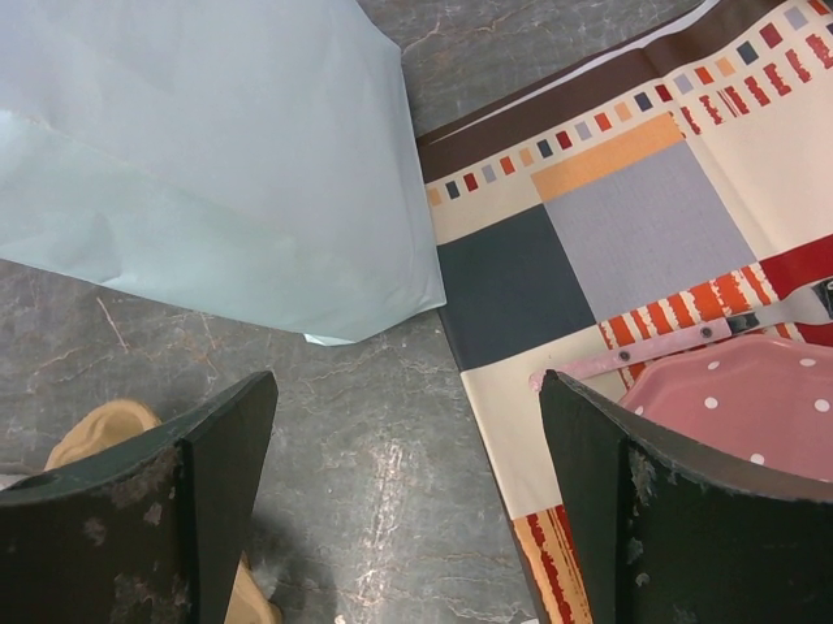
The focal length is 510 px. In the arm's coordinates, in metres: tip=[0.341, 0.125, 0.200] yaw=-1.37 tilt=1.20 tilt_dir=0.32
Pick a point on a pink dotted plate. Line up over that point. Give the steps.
Pink dotted plate: pixel (750, 397)
Spot straight below the gripper: (500, 433)
Gap right in the image: about 0.138 m
Gap up in the image: about 0.014 m
Image right, in the arm's axes = (cos(yaw), sin(yaw)) = (cos(-1.37), sin(-1.37)) = (0.199, -0.980)
Image up, in the arm's axes = (-sin(yaw), cos(yaw)) = (0.980, 0.199)
Move = gap right * image right + gap up * image up = 0.138 * (0.199, -0.980) + 0.014 * (0.980, 0.199) = (0.041, -0.132) m
New position = tip + move = (0.341, 0.125) + (0.041, -0.132) = (0.382, -0.007) m
Distance to move = sqrt(0.041^2 + (-0.132)^2) = 0.138 m
Lined up before moving (within 0.02 m)? 0.138 >= 0.02, so no
